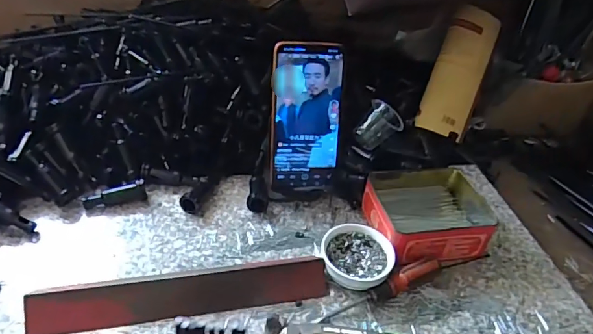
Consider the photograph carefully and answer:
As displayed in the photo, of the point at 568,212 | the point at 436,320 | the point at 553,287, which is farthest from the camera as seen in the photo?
the point at 568,212

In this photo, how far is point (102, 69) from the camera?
575 mm

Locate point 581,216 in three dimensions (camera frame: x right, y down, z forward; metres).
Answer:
(0.377, 0.066, 0.606)

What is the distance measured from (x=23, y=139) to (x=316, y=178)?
33.9 cm

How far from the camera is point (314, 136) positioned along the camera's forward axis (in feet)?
1.71

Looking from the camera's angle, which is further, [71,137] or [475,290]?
[71,137]

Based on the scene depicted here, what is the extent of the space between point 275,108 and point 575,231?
1.392ft

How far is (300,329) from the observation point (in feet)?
1.31

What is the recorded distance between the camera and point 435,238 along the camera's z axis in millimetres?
476

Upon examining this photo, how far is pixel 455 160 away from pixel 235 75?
0.34 m

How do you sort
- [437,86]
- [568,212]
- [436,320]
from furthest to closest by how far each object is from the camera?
[437,86] → [568,212] → [436,320]

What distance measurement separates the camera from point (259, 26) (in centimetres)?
60.6

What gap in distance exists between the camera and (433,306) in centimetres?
45.0

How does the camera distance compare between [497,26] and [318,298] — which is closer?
[318,298]

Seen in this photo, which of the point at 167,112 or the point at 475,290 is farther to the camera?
the point at 167,112

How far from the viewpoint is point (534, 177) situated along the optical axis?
2.205 ft

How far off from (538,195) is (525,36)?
0.24 m

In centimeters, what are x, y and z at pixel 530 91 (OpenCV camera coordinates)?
(37.1, -12.0, 72.8)

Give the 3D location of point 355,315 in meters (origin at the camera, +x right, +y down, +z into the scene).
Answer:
(0.056, 0.139, 0.431)

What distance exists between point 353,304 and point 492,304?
14.2 centimetres

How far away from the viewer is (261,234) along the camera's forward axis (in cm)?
50.2

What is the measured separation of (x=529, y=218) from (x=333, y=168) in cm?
30.1

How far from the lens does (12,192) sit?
48.4cm
